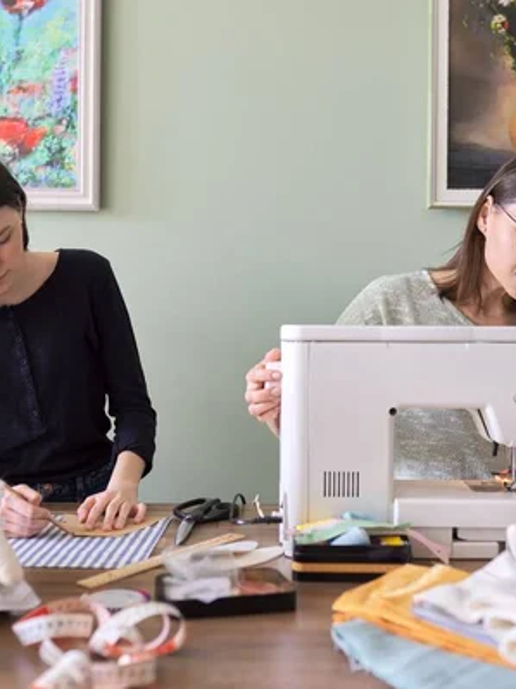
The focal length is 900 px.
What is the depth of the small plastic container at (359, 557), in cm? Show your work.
Edge pixels: (291, 564), (412, 554)
Real size ≈ 13.9 cm
Size in the image = √((412 - 291)² + (564 - 554)²) = 121 px
Depth = focal length × real size / size in the image = 900 × 13.9 / 121 = 103.4 cm
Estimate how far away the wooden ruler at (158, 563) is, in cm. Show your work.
Edge pixels: (79, 586), (242, 534)
Real size ≈ 20.2 cm
Size in the image = √((242 - 79)² + (586 - 534)²) = 171 px
Depth = focal length × real size / size in the image = 900 × 20.2 / 171 = 106.3 cm
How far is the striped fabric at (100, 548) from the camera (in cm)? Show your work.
Edge pixels: (11, 544), (165, 530)
Real size ≈ 20.2 cm
Size in the image = √((165 - 11)² + (544 - 530)²) = 155 px
Depth = focal length × real size / size in the image = 900 × 20.2 / 155 = 117.3 cm
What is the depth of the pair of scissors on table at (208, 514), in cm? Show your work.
Edge pixels: (174, 534), (245, 501)
Real size ≈ 11.7 cm
Size in the image = √((245 - 174)² + (534 - 501)²) = 78 px
Depth = focal length × real size / size in the image = 900 × 11.7 / 78 = 135.0 cm
